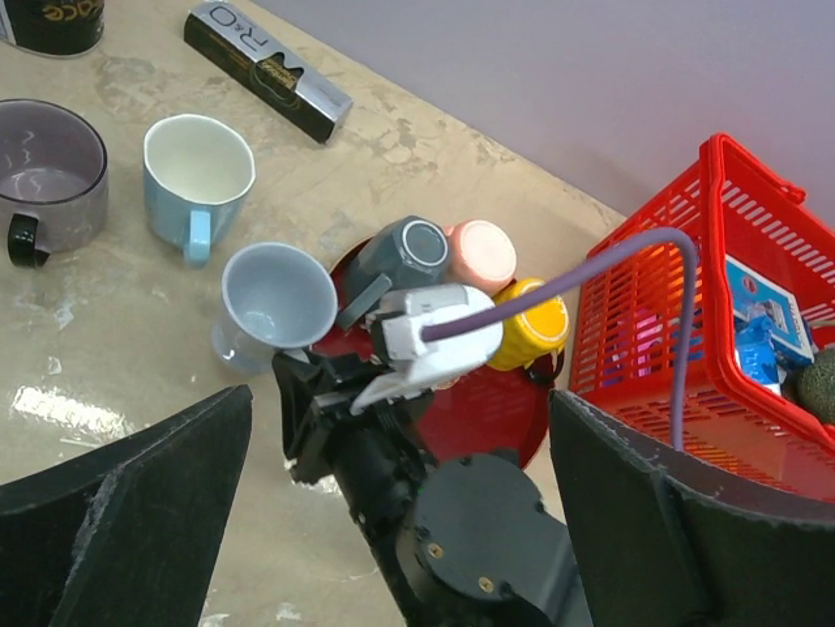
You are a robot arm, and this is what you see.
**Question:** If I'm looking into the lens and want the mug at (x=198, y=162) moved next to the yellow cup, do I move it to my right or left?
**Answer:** left

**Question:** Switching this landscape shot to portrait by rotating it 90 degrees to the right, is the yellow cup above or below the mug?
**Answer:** below

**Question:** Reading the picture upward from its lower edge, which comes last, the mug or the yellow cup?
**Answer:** the mug

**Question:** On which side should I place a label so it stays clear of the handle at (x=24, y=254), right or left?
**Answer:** right

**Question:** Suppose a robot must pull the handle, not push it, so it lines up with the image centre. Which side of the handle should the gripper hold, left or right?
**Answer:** right

